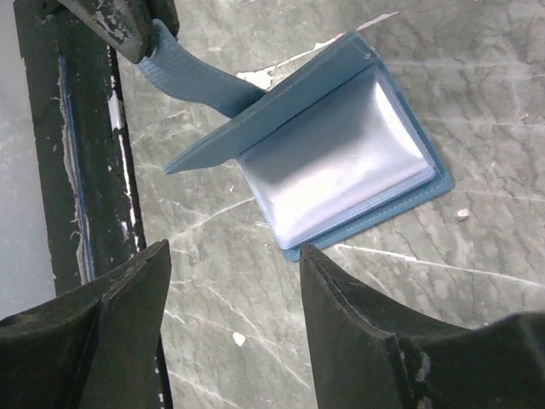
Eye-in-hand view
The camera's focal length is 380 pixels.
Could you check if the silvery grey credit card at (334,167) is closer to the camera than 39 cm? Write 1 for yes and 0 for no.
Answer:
1
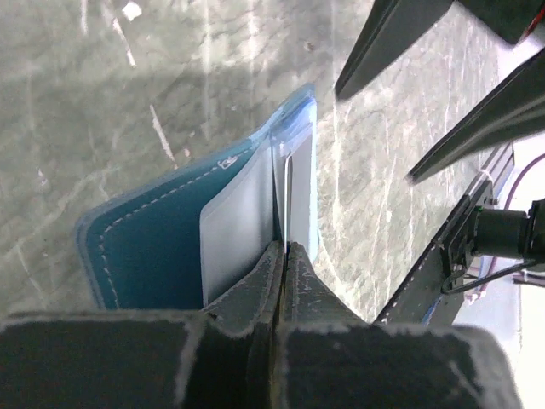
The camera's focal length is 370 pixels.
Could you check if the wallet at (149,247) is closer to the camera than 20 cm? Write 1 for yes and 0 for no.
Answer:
1
